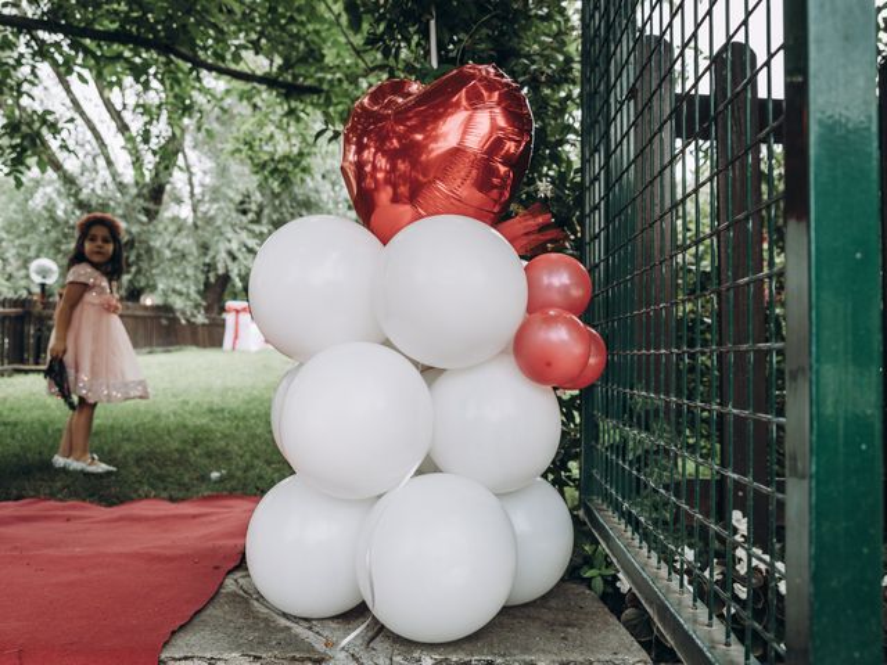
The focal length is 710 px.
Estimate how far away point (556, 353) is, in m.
1.663
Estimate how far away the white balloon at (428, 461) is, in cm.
186.0
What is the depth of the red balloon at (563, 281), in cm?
182.0
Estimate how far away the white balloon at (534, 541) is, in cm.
181.7
